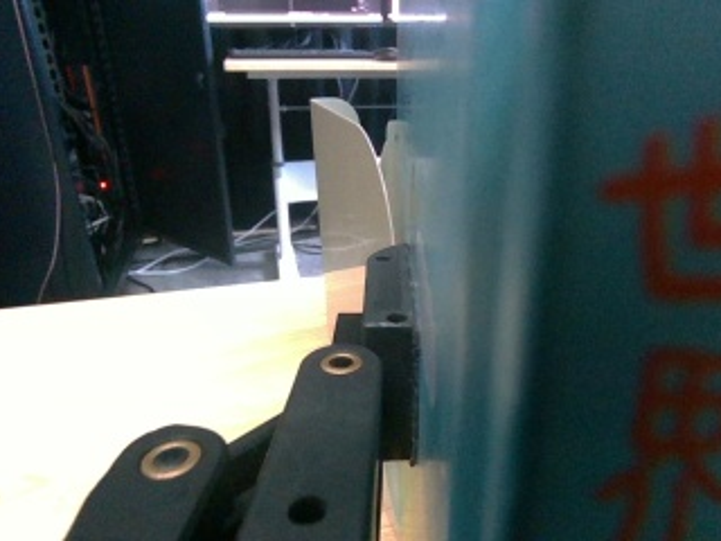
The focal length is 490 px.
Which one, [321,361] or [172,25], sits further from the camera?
[172,25]

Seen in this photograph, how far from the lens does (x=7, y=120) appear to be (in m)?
1.139

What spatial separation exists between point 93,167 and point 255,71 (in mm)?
792

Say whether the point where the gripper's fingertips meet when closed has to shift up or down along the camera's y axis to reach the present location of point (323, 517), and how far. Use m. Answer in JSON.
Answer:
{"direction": "down", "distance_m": 0.020}

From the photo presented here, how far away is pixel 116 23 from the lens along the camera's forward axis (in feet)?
5.272

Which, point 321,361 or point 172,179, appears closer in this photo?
point 321,361

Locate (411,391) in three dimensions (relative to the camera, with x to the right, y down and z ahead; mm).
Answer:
(10, 23, 94)

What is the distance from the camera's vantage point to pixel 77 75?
170.3 centimetres

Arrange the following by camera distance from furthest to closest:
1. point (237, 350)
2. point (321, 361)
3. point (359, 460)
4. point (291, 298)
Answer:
point (291, 298), point (237, 350), point (321, 361), point (359, 460)

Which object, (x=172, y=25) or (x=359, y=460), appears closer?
(x=359, y=460)

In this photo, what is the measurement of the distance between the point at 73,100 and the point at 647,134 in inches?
80.31

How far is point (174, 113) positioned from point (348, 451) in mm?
1696

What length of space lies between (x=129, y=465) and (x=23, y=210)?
4.592ft

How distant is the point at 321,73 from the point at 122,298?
1116 mm

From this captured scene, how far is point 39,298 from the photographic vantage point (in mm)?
1295

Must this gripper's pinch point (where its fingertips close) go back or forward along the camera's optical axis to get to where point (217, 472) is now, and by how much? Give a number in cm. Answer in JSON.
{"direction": "back", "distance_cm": 4.8}

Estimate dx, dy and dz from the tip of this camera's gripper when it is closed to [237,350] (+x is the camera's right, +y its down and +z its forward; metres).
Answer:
(-0.102, 0.049, 0.236)

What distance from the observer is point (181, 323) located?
0.384 m

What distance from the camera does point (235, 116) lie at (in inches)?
71.85

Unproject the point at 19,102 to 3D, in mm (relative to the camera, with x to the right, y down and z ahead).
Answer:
(-763, -376, 1132)

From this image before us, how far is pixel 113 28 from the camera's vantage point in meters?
1.628

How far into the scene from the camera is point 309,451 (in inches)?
2.52

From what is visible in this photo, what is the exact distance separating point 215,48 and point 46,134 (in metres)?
0.658

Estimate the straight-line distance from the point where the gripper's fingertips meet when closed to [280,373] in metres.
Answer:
0.231

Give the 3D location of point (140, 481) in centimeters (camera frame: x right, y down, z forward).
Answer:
(-2.7, 2.6, 6.2)

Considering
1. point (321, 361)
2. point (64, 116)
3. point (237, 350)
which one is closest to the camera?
point (321, 361)

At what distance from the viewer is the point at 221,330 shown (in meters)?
0.374
